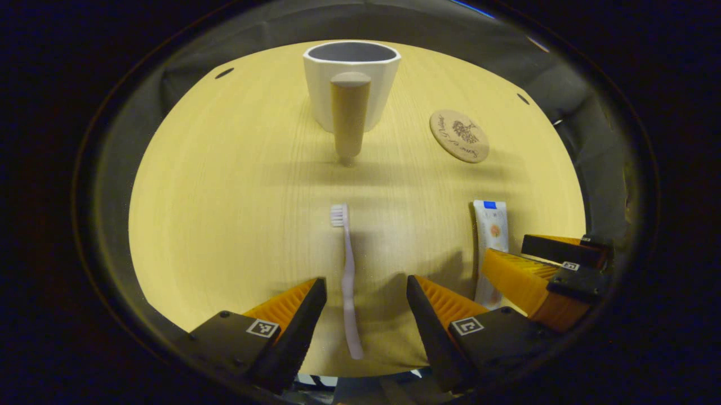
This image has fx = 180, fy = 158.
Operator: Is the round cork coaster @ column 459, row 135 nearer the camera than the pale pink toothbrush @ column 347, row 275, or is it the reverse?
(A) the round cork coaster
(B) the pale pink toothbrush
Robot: (B)
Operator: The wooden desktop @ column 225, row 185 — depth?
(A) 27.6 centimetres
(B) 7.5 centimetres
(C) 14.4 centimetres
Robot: (C)
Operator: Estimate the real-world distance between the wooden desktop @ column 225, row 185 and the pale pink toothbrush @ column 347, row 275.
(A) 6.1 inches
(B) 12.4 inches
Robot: (A)
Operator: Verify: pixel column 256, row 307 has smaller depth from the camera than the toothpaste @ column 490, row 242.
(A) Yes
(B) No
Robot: (A)
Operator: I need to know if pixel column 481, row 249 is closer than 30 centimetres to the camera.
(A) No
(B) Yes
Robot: (B)
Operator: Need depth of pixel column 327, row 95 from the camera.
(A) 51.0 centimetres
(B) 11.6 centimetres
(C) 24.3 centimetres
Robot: (B)
